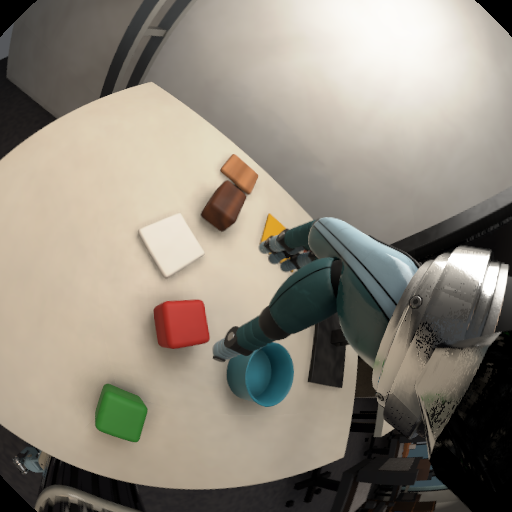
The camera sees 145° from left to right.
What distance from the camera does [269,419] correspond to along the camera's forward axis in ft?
1.009

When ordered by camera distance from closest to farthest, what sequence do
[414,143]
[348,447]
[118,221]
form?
[118,221]
[414,143]
[348,447]

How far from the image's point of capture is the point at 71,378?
143 mm

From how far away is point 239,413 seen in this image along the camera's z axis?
0.278 meters

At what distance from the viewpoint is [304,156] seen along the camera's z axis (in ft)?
2.532

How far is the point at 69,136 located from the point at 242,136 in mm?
678

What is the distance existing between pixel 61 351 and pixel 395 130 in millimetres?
1078

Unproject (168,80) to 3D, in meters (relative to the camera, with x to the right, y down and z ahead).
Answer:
(-0.370, -0.742, 0.573)

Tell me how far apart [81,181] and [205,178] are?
0.863ft

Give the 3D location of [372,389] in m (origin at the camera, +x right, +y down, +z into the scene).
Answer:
(1.241, 1.422, 1.583)

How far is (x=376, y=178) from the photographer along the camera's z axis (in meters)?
0.748

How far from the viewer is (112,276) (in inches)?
9.17

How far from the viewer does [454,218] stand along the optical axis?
6.48 inches

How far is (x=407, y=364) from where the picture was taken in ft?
0.105

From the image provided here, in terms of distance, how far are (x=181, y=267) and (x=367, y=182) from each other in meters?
0.854

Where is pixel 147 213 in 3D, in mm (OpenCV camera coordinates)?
(-182, -71, 301)

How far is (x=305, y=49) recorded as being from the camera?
1.380 ft

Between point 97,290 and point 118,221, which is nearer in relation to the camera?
point 97,290

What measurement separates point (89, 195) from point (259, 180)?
447 mm

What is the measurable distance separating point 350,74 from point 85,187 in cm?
83.1

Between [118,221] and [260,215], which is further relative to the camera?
[260,215]

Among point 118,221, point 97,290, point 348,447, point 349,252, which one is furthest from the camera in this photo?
point 348,447

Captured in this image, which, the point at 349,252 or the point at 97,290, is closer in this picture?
the point at 349,252
